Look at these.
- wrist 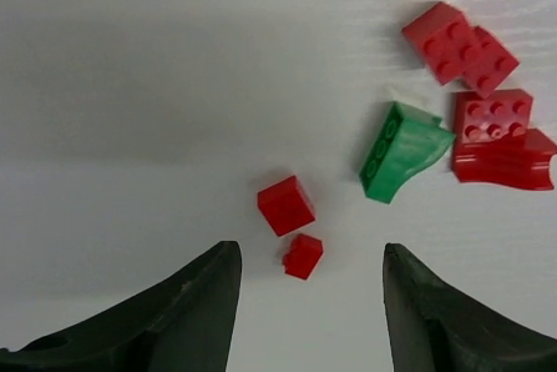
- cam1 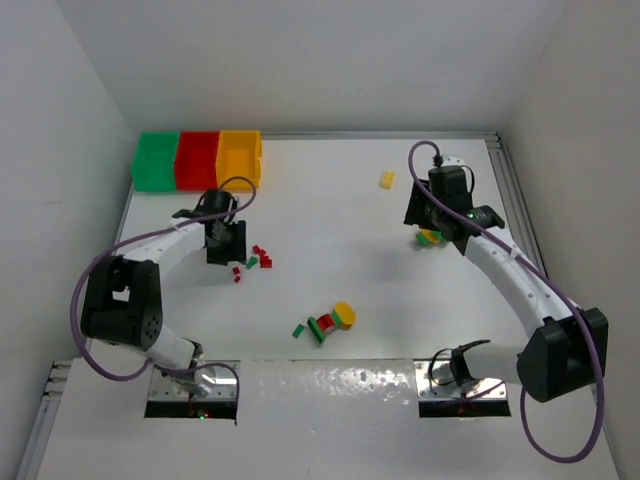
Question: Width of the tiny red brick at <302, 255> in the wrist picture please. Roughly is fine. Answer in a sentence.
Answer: The breadth of the tiny red brick at <302, 255> in the wrist picture is about 13 mm.

